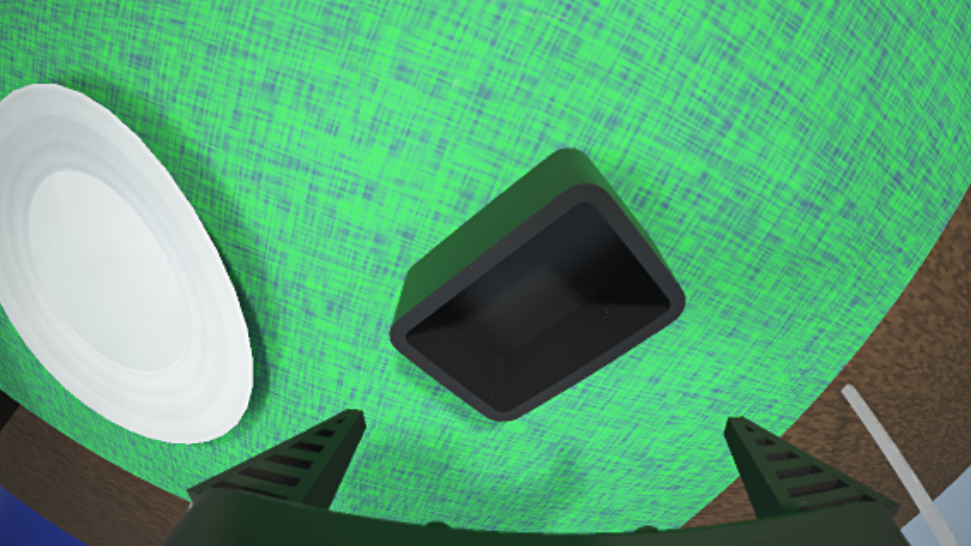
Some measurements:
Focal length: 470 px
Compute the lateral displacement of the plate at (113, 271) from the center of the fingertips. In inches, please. Left: 9.7 inches.
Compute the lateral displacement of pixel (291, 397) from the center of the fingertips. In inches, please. Left: 6.0 inches.
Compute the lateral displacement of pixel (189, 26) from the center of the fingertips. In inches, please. Left: 6.0 inches.
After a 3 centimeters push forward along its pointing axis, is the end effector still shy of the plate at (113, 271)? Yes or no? Yes.
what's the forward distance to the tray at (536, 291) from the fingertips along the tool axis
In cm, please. 10.2 centimeters.
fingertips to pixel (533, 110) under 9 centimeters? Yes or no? No.
